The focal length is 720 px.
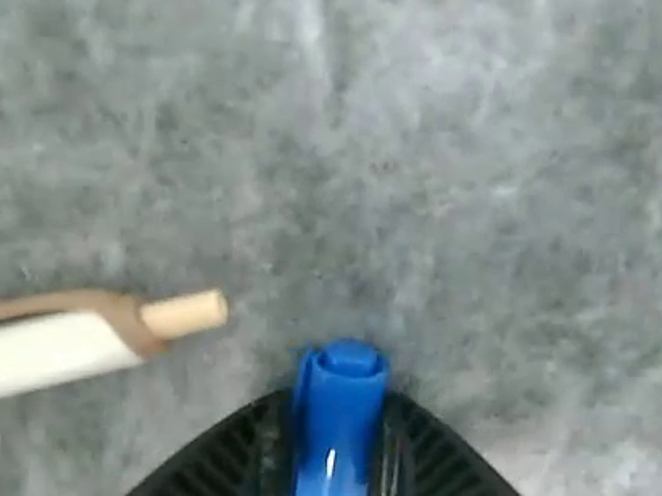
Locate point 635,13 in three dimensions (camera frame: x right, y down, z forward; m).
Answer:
(0.041, -0.031, 0.097)

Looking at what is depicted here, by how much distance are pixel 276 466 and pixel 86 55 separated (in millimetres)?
65

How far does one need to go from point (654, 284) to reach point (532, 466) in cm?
3.7

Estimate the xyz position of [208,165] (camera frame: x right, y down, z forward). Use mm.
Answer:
(-18, -12, 110)

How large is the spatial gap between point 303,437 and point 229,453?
12mm

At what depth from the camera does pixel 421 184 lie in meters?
0.107

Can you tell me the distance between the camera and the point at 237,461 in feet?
0.348

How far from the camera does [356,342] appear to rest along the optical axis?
0.114m

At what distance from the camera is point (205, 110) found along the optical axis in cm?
10.7

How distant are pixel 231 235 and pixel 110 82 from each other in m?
0.027

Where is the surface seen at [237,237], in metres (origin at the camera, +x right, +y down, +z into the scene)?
(-0.014, -0.002, 0.112)

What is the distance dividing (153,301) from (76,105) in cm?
3.1

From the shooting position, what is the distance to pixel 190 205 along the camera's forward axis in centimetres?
11.2

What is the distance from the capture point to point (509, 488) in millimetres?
98

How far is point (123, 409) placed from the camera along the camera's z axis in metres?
0.124

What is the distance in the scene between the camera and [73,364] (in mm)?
114

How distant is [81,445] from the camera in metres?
0.127

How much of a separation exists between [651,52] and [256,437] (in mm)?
78
